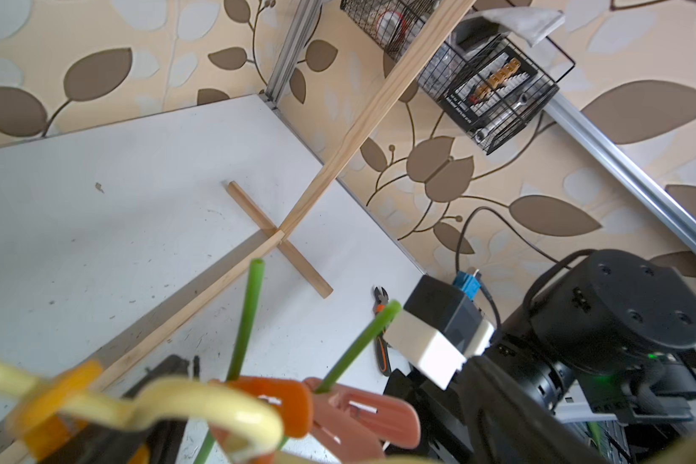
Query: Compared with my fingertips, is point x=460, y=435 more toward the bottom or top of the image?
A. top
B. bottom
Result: B.
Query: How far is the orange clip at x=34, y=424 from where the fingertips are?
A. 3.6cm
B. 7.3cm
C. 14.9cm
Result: B.
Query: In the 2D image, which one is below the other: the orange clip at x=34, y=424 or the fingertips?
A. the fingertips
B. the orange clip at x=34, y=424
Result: B.
